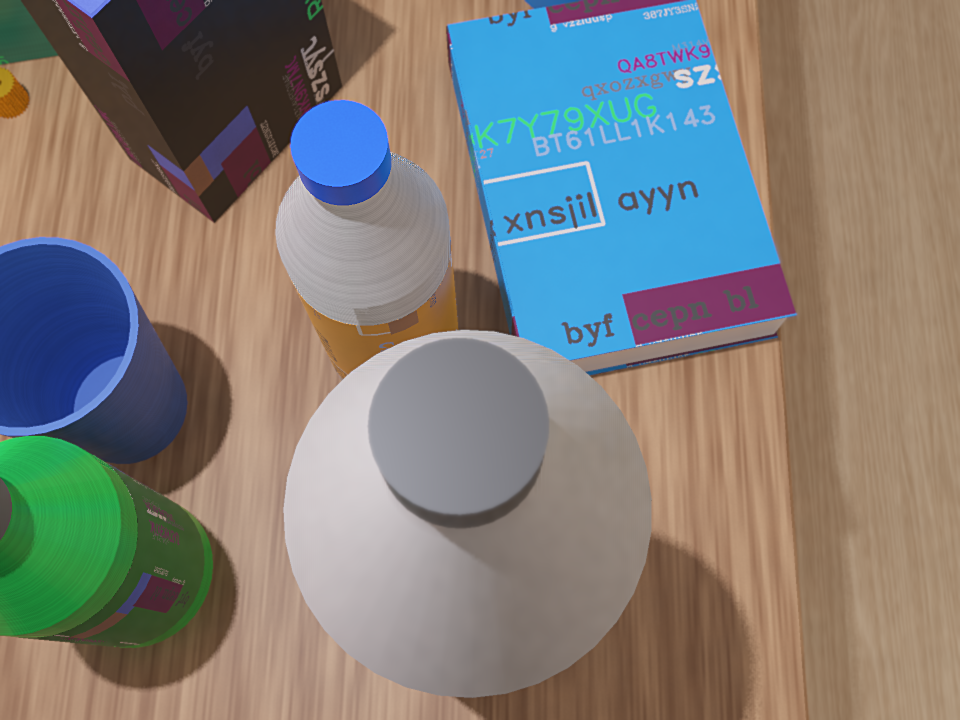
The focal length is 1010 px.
The actual distance between the bottle located at (467, 513) and the cup located at (81, 353) is close to 36.6 centimeters.
Between the spot at (778, 86) and the cup located at (81, 353), the one that comes first in depth is the cup located at (81, 353).
The z-distance from the camera to the bottle located at (467, 513) is 16.3 centimeters.
The book located at (615, 183) appears at a camera distance of 48.9 centimeters.
